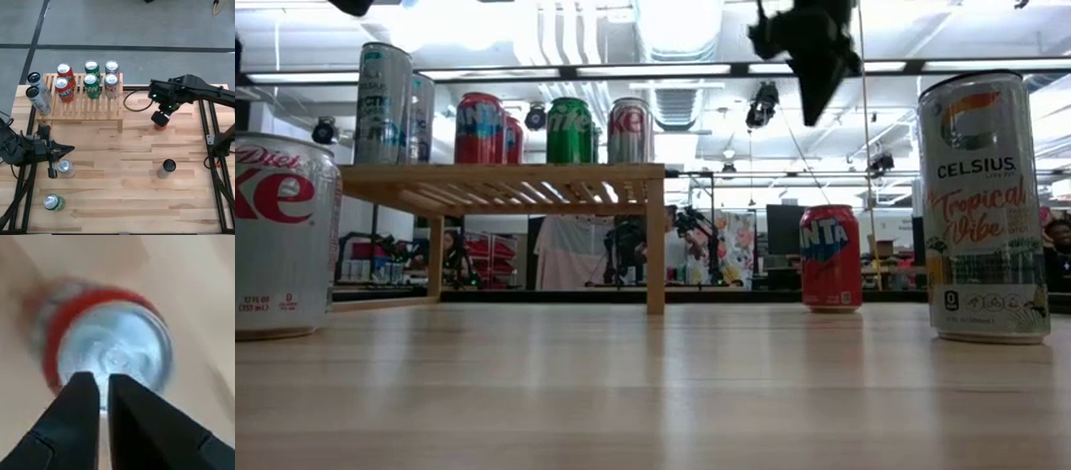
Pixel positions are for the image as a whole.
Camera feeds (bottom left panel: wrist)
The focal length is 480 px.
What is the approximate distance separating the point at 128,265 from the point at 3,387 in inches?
4.79

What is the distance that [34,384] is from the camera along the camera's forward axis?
33.7 cm

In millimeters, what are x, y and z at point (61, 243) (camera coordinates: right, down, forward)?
(-38, -75, 323)

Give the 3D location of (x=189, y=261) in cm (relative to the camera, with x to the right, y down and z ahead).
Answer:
(5.1, -6.7, 35.3)

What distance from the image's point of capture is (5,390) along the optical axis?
0.33 meters

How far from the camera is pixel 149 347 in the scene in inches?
8.86

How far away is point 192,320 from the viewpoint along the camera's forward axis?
36.2cm

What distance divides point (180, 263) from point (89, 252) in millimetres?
68

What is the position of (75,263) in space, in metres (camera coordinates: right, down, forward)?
(-0.030, -0.061, 0.329)

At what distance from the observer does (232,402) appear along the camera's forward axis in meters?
0.39

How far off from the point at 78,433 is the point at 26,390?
266mm

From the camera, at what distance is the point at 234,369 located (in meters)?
0.38

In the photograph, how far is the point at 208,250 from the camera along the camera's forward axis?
35.5cm

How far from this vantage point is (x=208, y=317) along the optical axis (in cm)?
36.6

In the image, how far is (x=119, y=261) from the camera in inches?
13.29

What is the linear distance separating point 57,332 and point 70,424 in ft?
0.47

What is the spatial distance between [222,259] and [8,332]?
0.16 m
